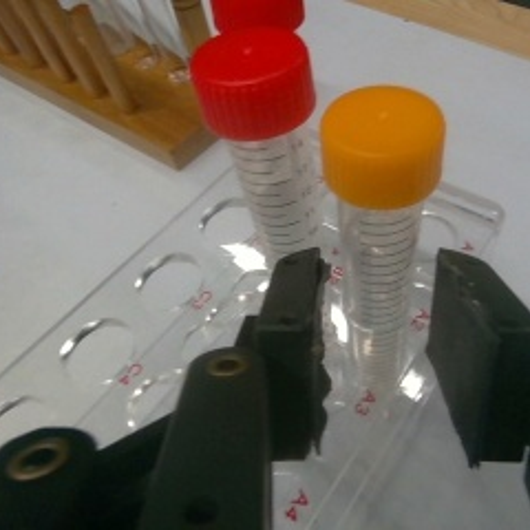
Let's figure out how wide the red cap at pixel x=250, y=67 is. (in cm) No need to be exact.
2 centimeters

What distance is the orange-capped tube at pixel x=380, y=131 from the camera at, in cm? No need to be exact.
8 centimeters

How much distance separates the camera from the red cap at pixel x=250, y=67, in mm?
78 millimeters

